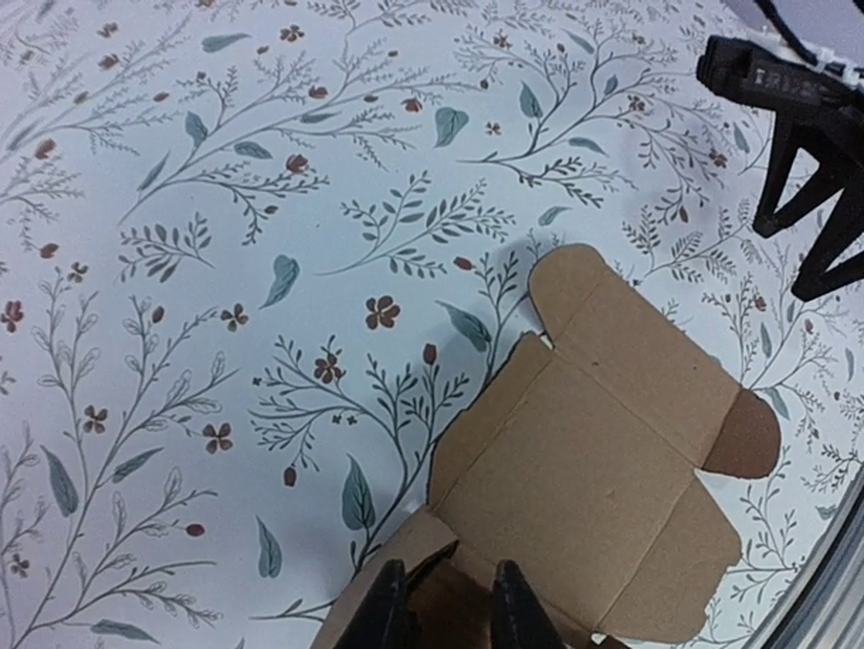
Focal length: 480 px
<question>One statement says the flowered table cover located at column 281, row 212 is right of the image centre; another says it is left. Which should be accepted, the second or the first?</question>
<answer>the second</answer>
<question>Is the box located at column 565, row 472 more or less of a hazard to an arm working on the right side of the view than to one on the left?</question>
<answer>more</answer>
<question>Relative to the flowered table cover located at column 281, row 212, is the camera's pointing error a rightward one?</question>
<answer>yes</answer>
